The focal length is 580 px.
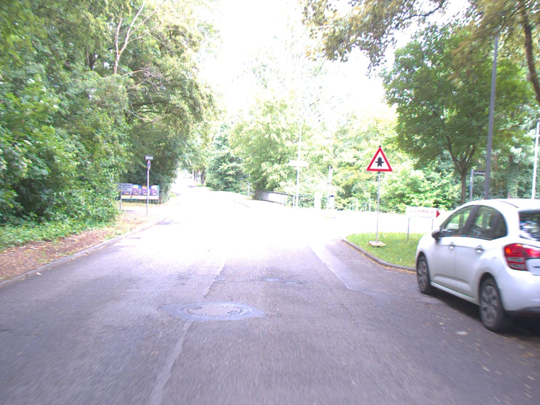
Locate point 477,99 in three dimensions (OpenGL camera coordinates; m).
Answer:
(7.30, 3.46, -20.06)

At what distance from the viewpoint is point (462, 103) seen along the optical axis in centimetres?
1964

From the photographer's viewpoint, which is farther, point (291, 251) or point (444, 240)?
point (291, 251)

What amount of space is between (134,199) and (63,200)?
26.7m

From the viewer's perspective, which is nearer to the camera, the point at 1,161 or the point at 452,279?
the point at 452,279

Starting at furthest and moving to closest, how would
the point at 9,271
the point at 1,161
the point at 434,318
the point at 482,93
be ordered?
the point at 482,93 → the point at 1,161 → the point at 9,271 → the point at 434,318

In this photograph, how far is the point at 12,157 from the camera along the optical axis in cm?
1361

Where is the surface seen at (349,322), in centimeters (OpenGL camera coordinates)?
(97, -140, -704)

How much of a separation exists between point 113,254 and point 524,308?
1000cm

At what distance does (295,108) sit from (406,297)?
53790mm

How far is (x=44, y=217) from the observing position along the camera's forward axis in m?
16.3

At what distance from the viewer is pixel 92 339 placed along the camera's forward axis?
6.06 metres

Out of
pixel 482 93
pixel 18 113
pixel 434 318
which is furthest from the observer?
pixel 482 93

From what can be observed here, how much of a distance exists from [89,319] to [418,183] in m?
39.3

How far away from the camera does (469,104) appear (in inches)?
814

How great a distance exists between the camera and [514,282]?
6362 mm

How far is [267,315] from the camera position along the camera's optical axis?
722cm

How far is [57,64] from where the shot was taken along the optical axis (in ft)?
57.0

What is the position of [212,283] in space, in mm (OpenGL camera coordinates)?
(-965, -1289, -9705)

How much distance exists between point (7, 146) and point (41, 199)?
278 cm

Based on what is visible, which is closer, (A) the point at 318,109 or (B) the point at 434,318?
(B) the point at 434,318

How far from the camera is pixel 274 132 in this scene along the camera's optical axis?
184 ft

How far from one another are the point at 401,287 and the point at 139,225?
15235 mm
